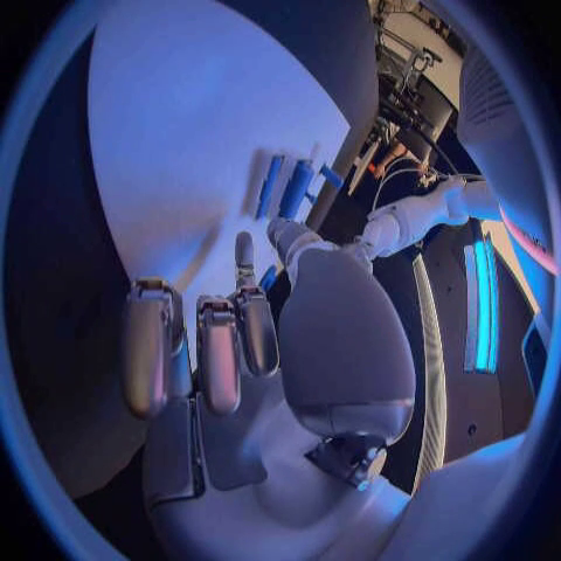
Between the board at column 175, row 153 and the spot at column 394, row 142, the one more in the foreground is the board at column 175, row 153.
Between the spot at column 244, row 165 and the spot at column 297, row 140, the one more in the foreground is the spot at column 244, row 165.
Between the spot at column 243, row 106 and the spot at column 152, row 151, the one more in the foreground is the spot at column 152, row 151.
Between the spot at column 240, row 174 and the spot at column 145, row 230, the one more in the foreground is the spot at column 145, row 230.
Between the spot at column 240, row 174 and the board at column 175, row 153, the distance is 6 centimeters.
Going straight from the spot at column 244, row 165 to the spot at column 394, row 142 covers 163 centimeters.
